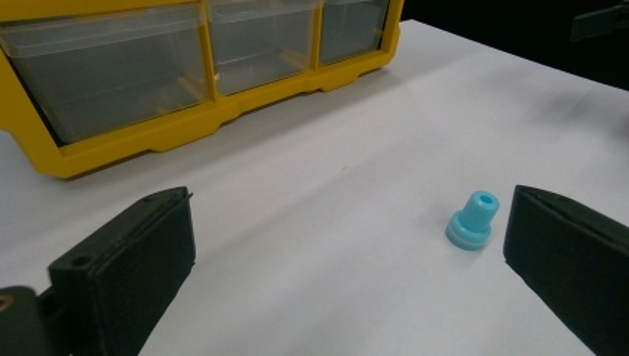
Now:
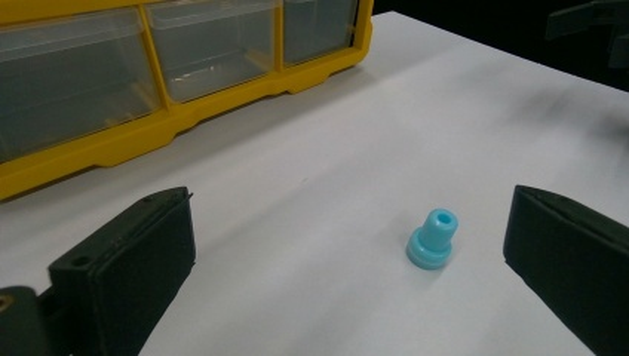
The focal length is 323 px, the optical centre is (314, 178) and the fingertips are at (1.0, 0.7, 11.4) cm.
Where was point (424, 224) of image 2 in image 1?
[465, 206]
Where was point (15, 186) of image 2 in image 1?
[81, 165]
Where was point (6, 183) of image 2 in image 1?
[74, 161]
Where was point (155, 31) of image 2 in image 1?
[212, 26]
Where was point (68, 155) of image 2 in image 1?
[127, 138]
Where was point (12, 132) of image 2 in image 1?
[77, 116]
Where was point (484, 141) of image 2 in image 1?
[509, 138]
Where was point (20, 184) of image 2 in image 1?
[85, 164]
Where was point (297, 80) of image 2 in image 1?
[330, 79]
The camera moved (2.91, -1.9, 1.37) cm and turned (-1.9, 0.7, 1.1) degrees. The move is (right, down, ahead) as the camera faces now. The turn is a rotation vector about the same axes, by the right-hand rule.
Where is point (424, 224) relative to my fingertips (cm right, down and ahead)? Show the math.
Same point in image 1: (465, 206)
Lens distortion: small
Without the rotation = (465, 206) rotated by (1.9, -0.7, -1.1) degrees = (460, 192)
Shift in x = 460 - 424 = 36 px
Pixels from centre = 460 - 314 = 146 px
Depth = (focal length × move right - pixels from centre × move ahead) / shift = (323 × 2.91 - 146 × 1.37) / 36 = (939.93 - 200.02) / 36 = 739.91 / 36 = 20.6 cm
Right of the camera = (x - centre x) × depth / focal length = (424 - 314) × 20.6 / 323 = 7.0 cm
Down from the camera = (y - centre y) × depth / focal length = (224 - 178) × 20.6 / 323 = 2.9 cm
From the fingertips = (right, down, depth) - fingertips = (7.0, 2.9, 20.6) - (1.0, 0.7, 11.4) = (6.0, 2.2, 9.2) cm
Would closing now pinch that exact spot? no
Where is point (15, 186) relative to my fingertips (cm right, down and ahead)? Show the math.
Same point in image 1: (81, 165)
Lens distortion: small
Without the rotation = (81, 165) rotated by (1.9, -0.7, -1.1) degrees = (74, 159)
Shift in x = 74 - 15 = 59 px
Pixels from centre = 74 - 314 = -240 px
Depth = (focal length × move right - pixels from centre × move ahead) / shift = (323 × 2.91 - (-240) × 1.37) / 59 = (939.93 - (-328.8)) / 59 = 1268.73 / 59 = 21.5 cm
Right of the camera ≈ -20.1 cm
Down from the camera ≈ 0.5 cm
From the fingertips = (right, down, depth) - fingertips = (-20.1, 0.5, 21.5) - (1.0, 0.7, 11.4) = (-21.1, -0.2, 10.1) cm
Would closing now pinch that exact spot? no
